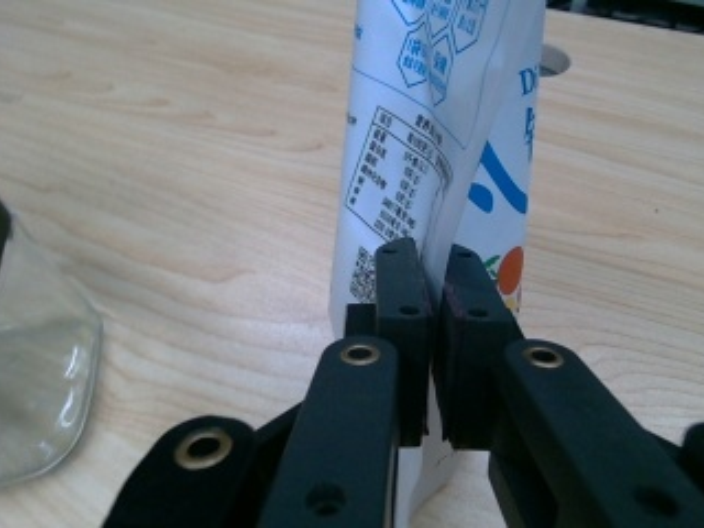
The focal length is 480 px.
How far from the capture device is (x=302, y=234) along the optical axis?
24.0 cm

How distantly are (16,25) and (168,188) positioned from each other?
0.907ft

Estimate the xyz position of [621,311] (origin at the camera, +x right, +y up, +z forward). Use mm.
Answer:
(116, -20, 198)

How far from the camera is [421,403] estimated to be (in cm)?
7.8

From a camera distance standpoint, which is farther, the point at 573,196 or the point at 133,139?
the point at 133,139

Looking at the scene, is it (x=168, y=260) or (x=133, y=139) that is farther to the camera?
(x=133, y=139)

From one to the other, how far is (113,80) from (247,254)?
0.206 m

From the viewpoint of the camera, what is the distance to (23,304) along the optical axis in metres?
0.225

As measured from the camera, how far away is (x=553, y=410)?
0.192ft

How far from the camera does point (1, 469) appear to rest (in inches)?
6.98

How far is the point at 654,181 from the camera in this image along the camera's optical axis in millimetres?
246

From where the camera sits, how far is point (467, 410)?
7.7cm

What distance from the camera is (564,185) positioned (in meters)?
0.249

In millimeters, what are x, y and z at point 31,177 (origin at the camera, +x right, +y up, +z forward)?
(-182, 50, 284)

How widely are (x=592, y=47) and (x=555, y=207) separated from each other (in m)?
0.180

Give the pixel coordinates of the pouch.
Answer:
(436, 119)

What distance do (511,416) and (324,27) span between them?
38.0 centimetres

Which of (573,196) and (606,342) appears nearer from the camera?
(606,342)
